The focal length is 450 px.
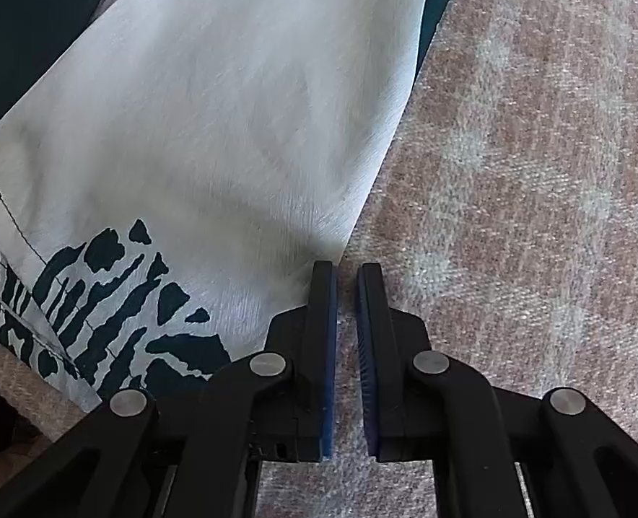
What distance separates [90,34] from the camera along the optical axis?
142 millimetres

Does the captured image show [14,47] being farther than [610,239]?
Yes

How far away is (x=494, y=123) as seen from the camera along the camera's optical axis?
13.2 centimetres

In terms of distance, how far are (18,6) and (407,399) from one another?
0.729 feet

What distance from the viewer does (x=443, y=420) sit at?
72mm

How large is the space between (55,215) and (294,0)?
0.375ft

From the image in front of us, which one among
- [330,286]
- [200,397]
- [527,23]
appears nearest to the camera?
[200,397]

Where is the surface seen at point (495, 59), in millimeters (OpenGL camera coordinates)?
(62, 67, -135)

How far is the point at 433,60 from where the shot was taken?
5.42 inches

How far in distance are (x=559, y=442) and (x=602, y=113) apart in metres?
0.121

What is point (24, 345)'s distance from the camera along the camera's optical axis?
0.132m

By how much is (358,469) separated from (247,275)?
66mm

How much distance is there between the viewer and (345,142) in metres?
0.131

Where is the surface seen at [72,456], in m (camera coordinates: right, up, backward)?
(-0.041, -0.035, -0.061)

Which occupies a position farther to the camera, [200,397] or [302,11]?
[302,11]

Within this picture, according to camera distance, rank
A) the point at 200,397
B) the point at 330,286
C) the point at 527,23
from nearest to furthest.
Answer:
the point at 200,397, the point at 330,286, the point at 527,23

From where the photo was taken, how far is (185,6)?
0.465 ft

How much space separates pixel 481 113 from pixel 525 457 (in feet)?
0.349

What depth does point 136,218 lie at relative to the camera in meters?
0.135

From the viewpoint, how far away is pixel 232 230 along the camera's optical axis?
132 mm

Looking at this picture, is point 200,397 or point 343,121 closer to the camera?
point 200,397

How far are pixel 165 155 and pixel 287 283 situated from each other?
2.25 inches

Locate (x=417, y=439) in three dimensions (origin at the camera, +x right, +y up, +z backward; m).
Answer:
(0.016, -0.031, -0.071)
